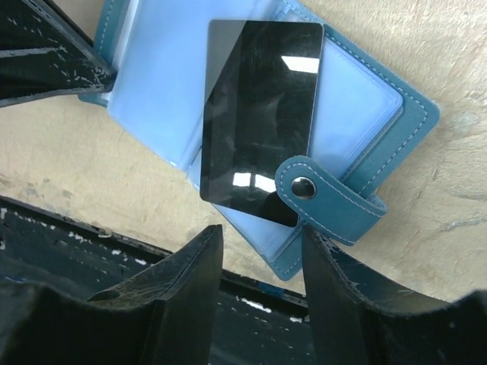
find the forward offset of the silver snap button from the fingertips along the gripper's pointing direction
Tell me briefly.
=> The silver snap button: 0.7 centimeters.
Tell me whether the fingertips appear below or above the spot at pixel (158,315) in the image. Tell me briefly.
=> In the image, the fingertips are above the spot at pixel (158,315).
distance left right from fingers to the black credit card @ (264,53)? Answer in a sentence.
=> It comes to 0.2 centimeters to the right.
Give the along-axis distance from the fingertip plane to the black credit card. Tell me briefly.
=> Around 5.3 centimeters forward.
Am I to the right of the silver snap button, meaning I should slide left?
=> No.
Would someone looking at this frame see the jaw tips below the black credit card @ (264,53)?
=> Yes.
